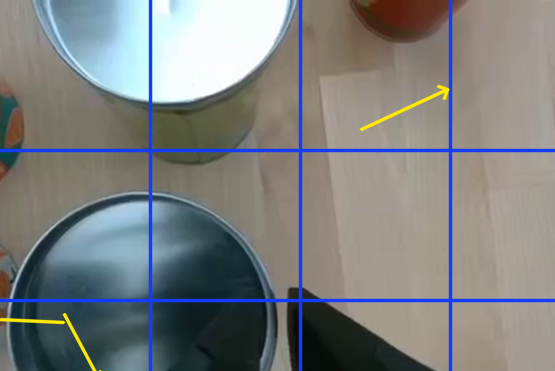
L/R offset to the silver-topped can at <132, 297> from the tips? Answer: left: 0.037 m
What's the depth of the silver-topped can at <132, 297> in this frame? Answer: approx. 0.112 m
